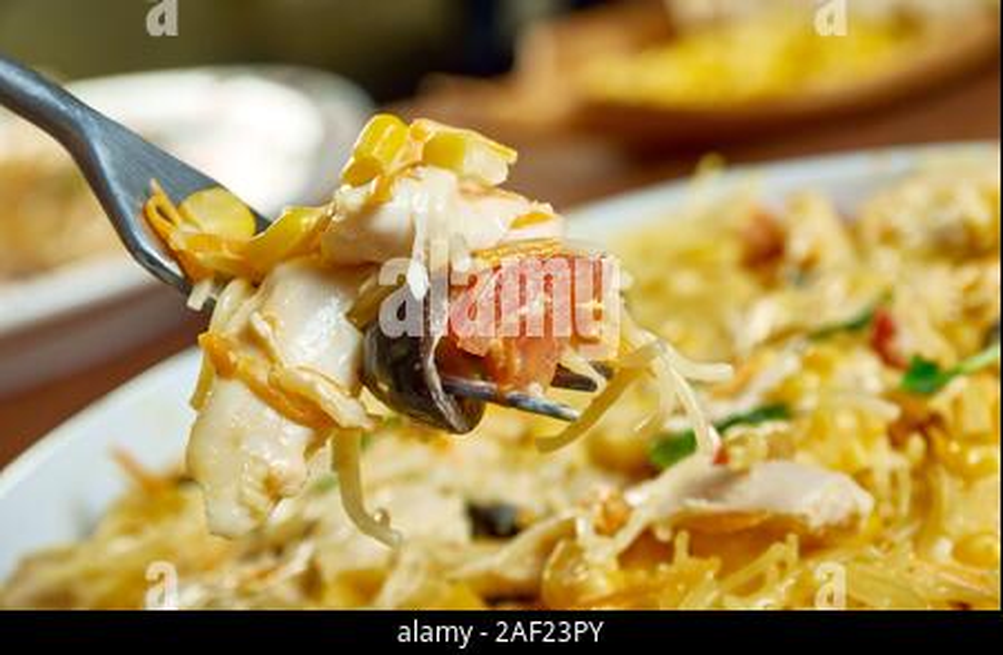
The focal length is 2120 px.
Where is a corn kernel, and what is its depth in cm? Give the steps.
Position in the image: (284, 239)
Edge pixels: (250, 264), (322, 210)
Span in the image = √((322 - 250)² + (264 - 210)²) = 90 px
Physical span ≈ 1.0 cm
Distance = focal length × physical span / span in the image = 2120 × 1.0 / 90 = 23.6 cm
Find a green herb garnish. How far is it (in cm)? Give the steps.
Position in the image: (687, 437)
Edge pixels: (649, 457), (785, 406)
Span in the image = √((785 - 649)² + (457 - 406)²) = 145 px
Physical span ≈ 2.0 cm
Distance = focal length × physical span / span in the image = 2120 × 2.0 / 145 = 29.2 cm
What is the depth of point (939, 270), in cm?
33.7
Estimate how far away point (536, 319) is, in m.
0.229
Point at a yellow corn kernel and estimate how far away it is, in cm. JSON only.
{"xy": [469, 154], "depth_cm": 23.6}
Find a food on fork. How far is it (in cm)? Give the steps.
Position in the image: (400, 321)
Edge pixels: (203, 344), (725, 366)
Span in the image = √((725 - 203)² + (366 - 344)²) = 522 px
Physical span ≈ 5.7 cm
Distance = focal length × physical span / span in the image = 2120 × 5.7 / 522 = 23.1 cm
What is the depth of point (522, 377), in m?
0.230
